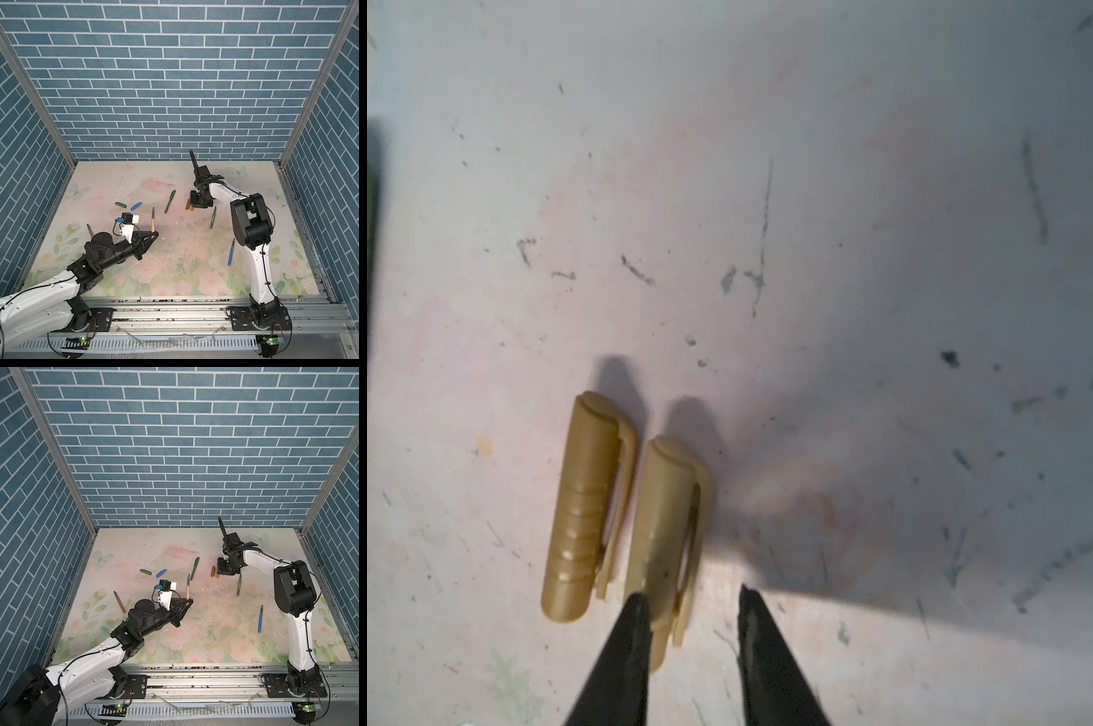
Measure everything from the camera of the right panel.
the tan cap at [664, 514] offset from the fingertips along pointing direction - 1.1 cm.
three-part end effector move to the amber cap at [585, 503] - 2.4 cm left, 1.6 cm up and 1.7 cm forward.
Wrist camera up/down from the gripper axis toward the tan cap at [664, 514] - Up.
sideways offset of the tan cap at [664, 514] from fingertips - 0.5 cm left.
